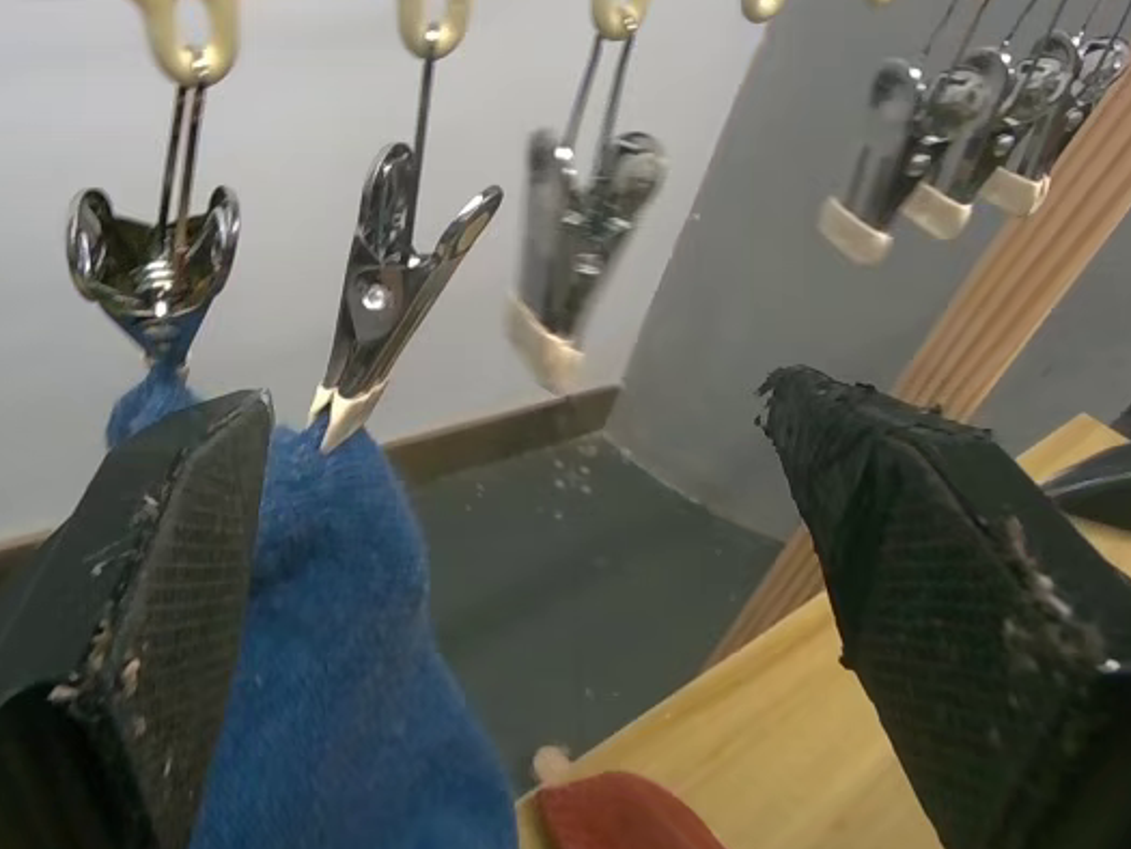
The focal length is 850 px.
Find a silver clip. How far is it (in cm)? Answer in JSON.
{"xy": [391, 287], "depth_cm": 14.6}
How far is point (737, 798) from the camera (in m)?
0.279
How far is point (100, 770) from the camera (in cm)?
6.1
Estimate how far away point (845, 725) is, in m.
0.308
